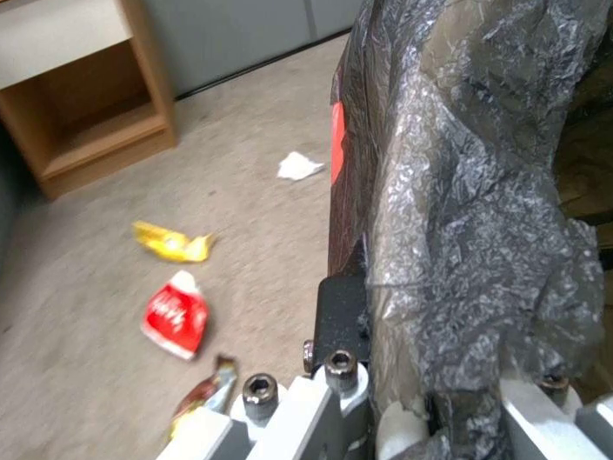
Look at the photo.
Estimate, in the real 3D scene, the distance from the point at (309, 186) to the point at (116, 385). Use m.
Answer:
roughly 0.470 m
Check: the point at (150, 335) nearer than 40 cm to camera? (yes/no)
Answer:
No.
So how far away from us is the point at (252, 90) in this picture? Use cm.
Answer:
Close to 135.7 cm.
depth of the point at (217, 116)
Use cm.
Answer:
The camera is 129.8 cm from the point at (217, 116).
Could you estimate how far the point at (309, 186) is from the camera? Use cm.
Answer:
Around 94.4 cm.
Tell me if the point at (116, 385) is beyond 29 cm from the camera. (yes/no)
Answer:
Yes.
